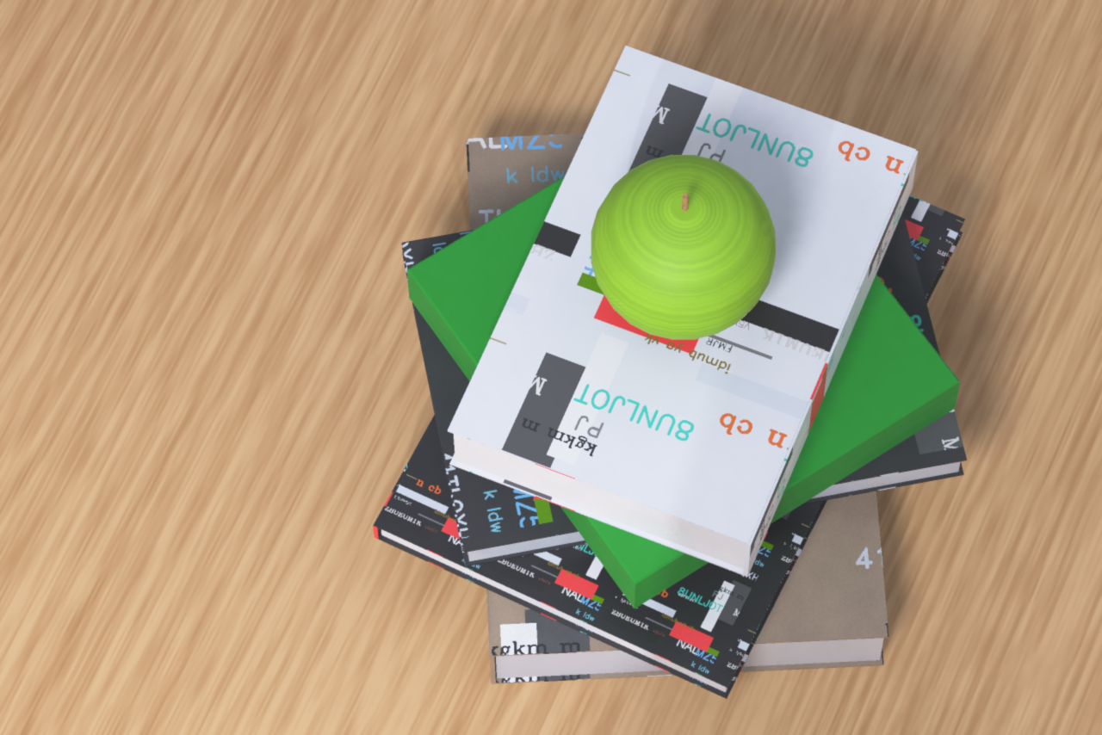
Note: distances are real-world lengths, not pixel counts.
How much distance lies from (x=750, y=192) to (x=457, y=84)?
0.844ft

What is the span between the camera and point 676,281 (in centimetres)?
162.5

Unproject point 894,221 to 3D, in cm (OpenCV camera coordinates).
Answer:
(13.8, -5.9, 172.0)

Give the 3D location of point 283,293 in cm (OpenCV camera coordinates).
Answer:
(-11.4, -3.1, 182.3)

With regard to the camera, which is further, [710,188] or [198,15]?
[198,15]

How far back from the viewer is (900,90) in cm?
186.2

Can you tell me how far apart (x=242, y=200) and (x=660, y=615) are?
0.914 ft

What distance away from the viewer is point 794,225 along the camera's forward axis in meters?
1.698

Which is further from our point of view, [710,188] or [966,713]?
[966,713]

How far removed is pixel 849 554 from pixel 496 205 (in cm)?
21.5

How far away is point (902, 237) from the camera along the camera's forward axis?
176.4cm

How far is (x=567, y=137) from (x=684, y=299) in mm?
207

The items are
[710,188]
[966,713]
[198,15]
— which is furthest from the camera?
[198,15]

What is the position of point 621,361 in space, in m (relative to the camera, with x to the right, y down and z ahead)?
(0.027, -0.003, 1.674)

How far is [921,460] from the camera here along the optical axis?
5.647 feet

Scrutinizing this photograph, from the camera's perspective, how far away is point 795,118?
5.637 feet

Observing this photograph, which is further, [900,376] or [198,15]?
[198,15]

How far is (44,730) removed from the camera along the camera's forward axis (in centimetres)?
174.1

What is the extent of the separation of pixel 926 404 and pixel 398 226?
0.864ft

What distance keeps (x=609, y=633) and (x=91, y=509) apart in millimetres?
232

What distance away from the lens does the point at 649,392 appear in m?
1.668

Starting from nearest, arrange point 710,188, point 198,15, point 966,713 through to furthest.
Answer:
point 710,188 → point 966,713 → point 198,15

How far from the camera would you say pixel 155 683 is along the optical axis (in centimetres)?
174.9
